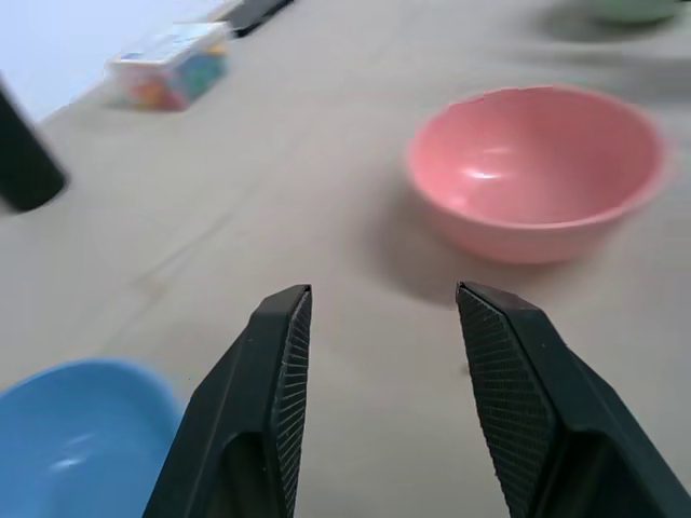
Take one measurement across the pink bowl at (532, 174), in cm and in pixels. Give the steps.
Physical size ≈ 12.4 cm
Edge pixels: (413, 183), (661, 166)
Apparent size = sqrt((661 - 413)^2 + (183 - 166)^2) = 249 px
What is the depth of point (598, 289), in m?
0.223
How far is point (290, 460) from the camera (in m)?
0.069
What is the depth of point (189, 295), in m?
0.296
